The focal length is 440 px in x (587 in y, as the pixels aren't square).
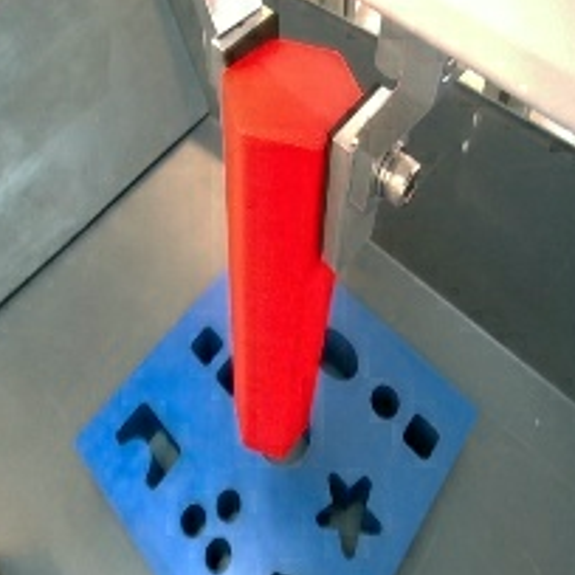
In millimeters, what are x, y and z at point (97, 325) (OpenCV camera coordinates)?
(-198, 30, 450)

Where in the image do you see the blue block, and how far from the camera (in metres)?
(271, 491), 0.325 metres

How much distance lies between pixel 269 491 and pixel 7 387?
28.3 centimetres

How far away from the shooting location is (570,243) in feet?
1.124

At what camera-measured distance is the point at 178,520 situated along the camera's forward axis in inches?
12.50

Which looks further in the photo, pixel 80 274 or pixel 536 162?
pixel 80 274

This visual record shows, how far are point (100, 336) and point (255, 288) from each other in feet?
1.146

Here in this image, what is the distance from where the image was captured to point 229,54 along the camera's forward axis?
130 mm

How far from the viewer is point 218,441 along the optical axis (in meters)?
0.343

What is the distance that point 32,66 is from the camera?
47.7 centimetres

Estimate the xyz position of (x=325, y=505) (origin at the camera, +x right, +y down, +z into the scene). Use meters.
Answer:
(0.028, 0.120, 0.321)

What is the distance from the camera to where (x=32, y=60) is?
47.7 centimetres

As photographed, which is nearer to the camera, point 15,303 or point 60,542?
point 60,542

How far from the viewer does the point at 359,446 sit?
33.9cm

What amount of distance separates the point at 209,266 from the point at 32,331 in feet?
0.630

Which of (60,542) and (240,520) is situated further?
(60,542)

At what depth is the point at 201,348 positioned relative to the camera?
15.47 inches

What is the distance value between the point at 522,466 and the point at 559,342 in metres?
0.087
